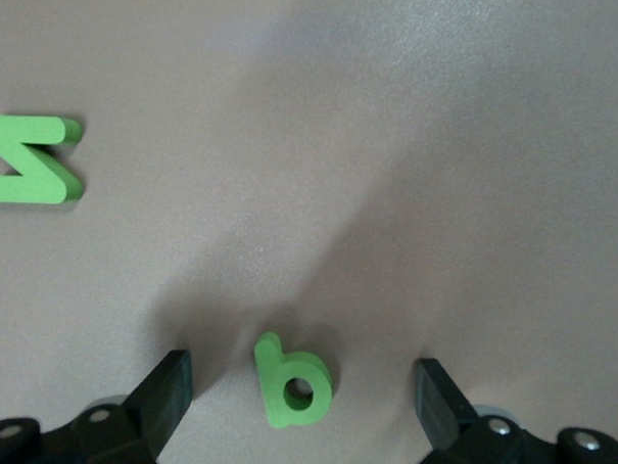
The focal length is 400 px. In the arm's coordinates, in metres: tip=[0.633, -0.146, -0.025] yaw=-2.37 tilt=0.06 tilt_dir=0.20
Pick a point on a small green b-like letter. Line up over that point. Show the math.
Small green b-like letter: at (291, 379)
Going straight down, the gripper lands at: (305, 372)
Gap right in the image ≈ -0.003 m
Gap up in the image ≈ 0.006 m
Image right, in the arm's axes = (cos(yaw), sin(yaw)) = (cos(-2.37), sin(-2.37)) = (-0.717, -0.697)
Image up, in the arm's axes = (-sin(yaw), cos(yaw)) = (0.697, -0.717)
Move = gap right × image right + gap up × image up = -0.003 × (-0.717, -0.697) + 0.006 × (0.697, -0.717) = (0.006, -0.002) m
Target = tip + move = (0.633, -0.146) + (0.006, -0.002) = (0.639, -0.148) m
Distance to move = √(0.006² + (-0.002)²) = 0.006 m
Lined up before moving (within 0.02 m)? 0.006 < 0.02, so yes
